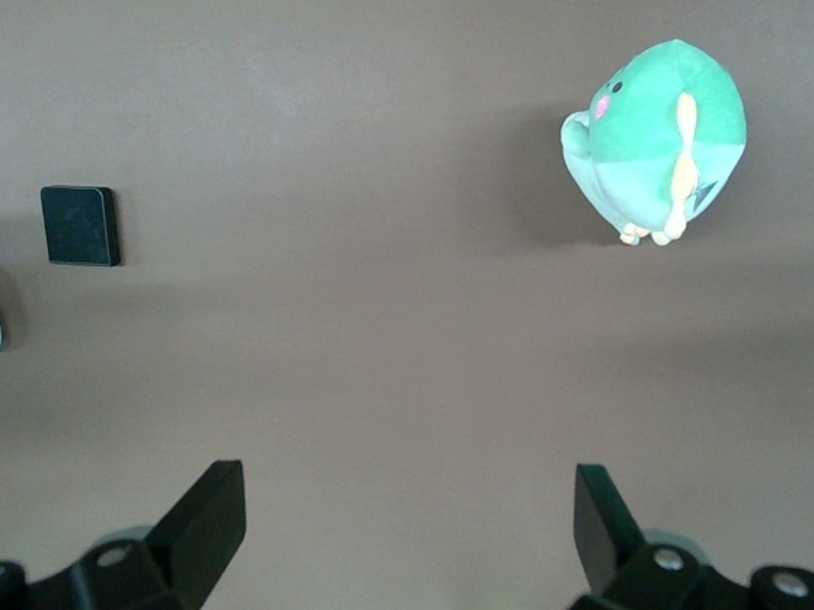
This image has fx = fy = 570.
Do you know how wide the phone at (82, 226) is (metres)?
about 0.080 metres
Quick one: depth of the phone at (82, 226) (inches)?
about 23.3 inches
